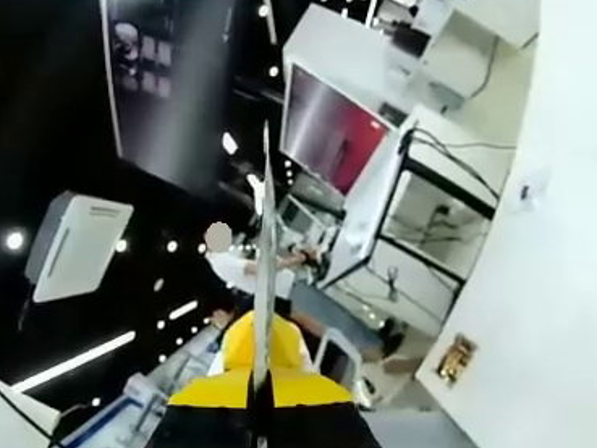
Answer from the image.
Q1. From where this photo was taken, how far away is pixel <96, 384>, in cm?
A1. Pixel <96, 384> lies at roughly 437.6 cm from the camera.

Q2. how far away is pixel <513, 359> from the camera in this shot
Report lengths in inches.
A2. The camera is separated from pixel <513, 359> by 11.1 in.

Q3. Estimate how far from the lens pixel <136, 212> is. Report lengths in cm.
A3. Pixel <136, 212> is at a depth of 350.1 cm.

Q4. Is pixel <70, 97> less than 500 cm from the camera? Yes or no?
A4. yes

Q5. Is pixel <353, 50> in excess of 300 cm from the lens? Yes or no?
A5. yes

